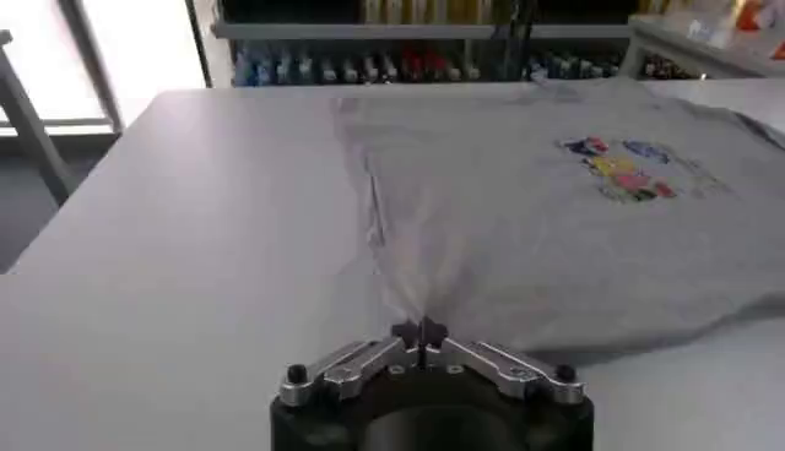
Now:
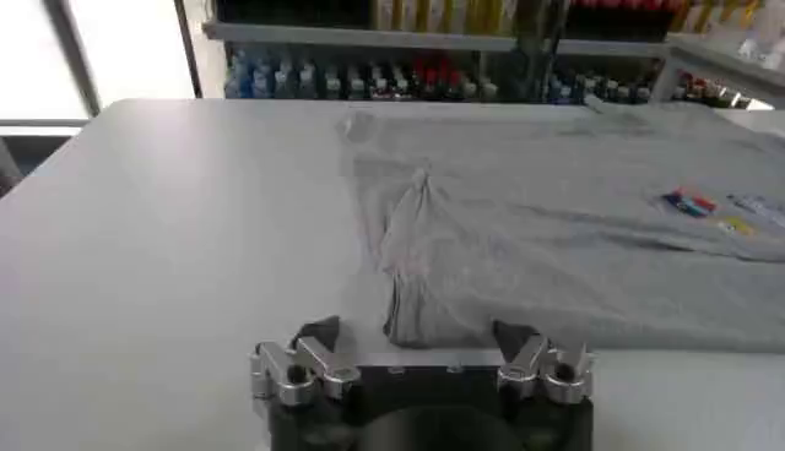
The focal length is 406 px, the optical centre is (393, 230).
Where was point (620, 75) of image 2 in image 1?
[594, 55]
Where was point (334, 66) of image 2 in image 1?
[329, 58]
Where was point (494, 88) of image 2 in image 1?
[477, 72]
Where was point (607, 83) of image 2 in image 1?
[581, 64]
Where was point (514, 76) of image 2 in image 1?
[496, 61]
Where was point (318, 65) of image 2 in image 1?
[315, 58]
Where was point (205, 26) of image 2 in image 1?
[213, 26]
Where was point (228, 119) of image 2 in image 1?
[247, 103]
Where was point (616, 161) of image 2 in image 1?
[544, 122]
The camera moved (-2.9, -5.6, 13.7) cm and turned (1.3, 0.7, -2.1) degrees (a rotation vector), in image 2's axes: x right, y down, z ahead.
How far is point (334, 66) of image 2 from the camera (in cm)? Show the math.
Same point in image 1: (329, 58)
Lens distortion: small
With the camera's turn undone = (329, 58) rotated by (-1.3, -0.7, 2.1) degrees = (331, 66)
Shift in x = 331 − 334 = -3 px, too small to triangulate
Depth by eye ≈ 131.3 cm
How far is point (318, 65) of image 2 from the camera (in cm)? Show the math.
Same point in image 1: (315, 58)
Lens distortion: small
With the camera's turn undone = (315, 58) rotated by (-1.3, -0.7, 2.1) degrees = (317, 66)
Shift in x = 317 − 318 = -1 px, too small to triangulate
Depth by eye ≈ 130.8 cm
